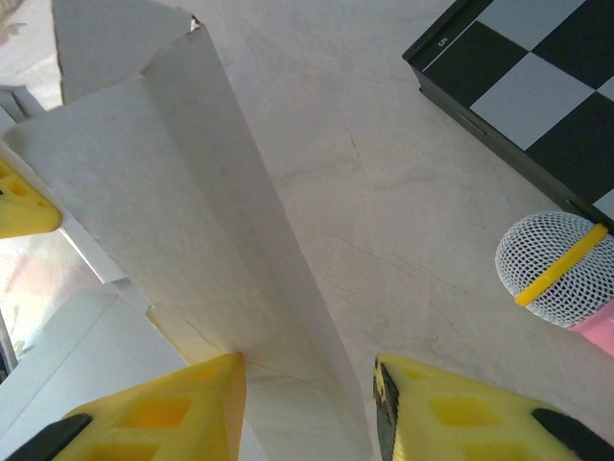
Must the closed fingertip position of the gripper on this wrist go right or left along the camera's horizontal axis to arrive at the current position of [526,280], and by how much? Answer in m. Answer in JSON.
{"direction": "right", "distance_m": 0.102}

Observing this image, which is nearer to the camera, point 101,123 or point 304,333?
point 101,123

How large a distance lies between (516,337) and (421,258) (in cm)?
6.9

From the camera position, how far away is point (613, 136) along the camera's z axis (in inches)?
6.68

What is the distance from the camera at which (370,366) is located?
0.245m

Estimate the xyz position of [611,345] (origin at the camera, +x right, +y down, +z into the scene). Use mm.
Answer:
(134, 49, 162)

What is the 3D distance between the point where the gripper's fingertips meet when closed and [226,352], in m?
0.021

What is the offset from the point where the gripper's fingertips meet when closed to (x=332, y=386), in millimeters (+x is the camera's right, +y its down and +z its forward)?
(7, 11, 19)

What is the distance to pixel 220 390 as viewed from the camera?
7.2 cm

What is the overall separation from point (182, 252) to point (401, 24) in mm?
291

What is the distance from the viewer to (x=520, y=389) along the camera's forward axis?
0.655 feet

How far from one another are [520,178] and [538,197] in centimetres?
1.6

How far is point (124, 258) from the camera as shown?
77mm

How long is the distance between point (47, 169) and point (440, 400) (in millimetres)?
82

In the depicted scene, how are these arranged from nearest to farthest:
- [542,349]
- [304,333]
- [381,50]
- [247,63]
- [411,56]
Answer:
[304,333] → [542,349] → [411,56] → [381,50] → [247,63]

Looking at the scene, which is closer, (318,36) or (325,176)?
(325,176)

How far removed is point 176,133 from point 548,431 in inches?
3.10

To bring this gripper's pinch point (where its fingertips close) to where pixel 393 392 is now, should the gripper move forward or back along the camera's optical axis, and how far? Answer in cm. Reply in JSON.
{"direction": "back", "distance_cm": 1.9}

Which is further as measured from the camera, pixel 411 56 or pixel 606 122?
pixel 411 56

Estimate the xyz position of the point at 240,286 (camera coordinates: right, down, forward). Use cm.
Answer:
(-1.3, 1.2, 8.0)

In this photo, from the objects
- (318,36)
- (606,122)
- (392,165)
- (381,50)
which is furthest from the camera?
(318,36)

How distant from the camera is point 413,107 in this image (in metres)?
0.271

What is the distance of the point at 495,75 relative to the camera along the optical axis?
0.204 m

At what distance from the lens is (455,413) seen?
0.071 meters

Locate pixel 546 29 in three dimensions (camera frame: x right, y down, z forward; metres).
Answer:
(0.128, -0.106, 0.196)

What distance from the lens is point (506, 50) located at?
20.4cm

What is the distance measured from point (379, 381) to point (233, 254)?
4.4 cm
